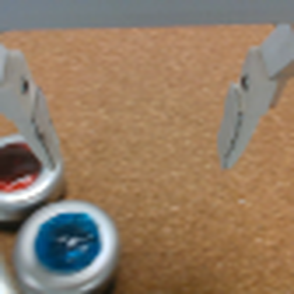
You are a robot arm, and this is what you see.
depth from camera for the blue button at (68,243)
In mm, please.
236 mm

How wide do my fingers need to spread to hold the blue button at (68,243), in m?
0.039 m

